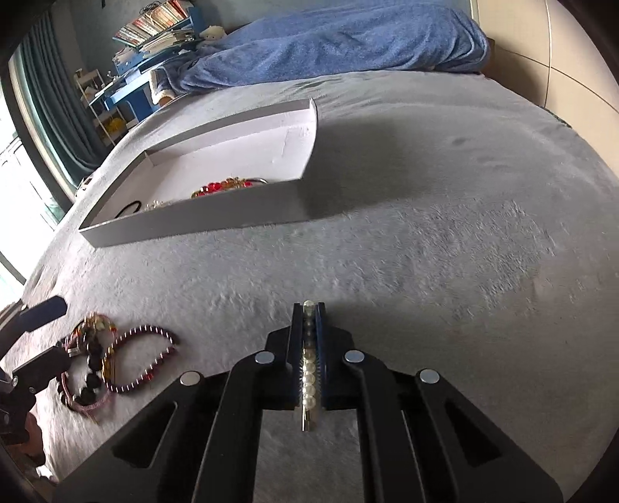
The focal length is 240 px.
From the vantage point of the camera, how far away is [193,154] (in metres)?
0.309

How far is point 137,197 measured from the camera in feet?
0.889

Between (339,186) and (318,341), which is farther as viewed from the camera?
(339,186)

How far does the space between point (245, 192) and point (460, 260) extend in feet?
0.479

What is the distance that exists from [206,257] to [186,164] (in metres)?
0.206

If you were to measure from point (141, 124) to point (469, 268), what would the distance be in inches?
36.95

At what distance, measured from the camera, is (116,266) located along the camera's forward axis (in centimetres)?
18.9

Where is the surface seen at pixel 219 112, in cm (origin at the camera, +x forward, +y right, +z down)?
(46.2, -20.3, -33.2)

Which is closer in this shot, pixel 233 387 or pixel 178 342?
pixel 233 387

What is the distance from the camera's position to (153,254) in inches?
7.27

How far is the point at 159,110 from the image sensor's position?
64.1 centimetres

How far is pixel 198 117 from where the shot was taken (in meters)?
0.499

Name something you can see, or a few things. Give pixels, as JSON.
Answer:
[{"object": "pearl hair clip", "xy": [308, 371]}]

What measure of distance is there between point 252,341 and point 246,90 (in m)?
0.776

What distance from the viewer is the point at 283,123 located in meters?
0.284

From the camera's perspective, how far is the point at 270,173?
8.70 inches

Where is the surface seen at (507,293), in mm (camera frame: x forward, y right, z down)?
(105, 122, 24)

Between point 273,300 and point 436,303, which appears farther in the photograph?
point 273,300
